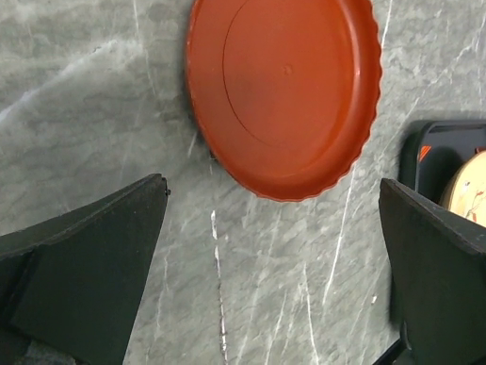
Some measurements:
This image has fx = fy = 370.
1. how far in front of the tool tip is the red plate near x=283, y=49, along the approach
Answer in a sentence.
For the fingertips to be even with the red plate near x=283, y=49, the arm must advance 4.8 in.
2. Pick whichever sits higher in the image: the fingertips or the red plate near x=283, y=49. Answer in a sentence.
In the image, the red plate near x=283, y=49 appears higher than the fingertips.
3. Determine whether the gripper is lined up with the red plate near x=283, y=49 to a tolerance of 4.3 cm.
Yes
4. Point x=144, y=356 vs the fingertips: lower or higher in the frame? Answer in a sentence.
Point x=144, y=356 is lower in the frame.
